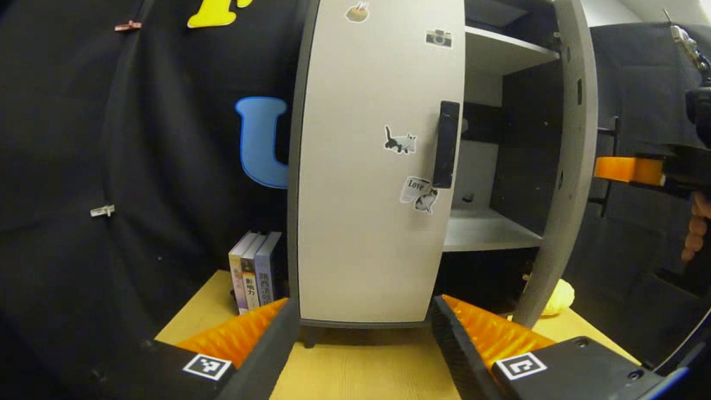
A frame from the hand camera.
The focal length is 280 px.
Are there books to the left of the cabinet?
Yes, a few upright books.
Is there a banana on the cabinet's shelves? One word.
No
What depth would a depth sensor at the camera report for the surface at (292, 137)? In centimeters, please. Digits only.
39.5
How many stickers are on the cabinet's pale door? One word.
Four
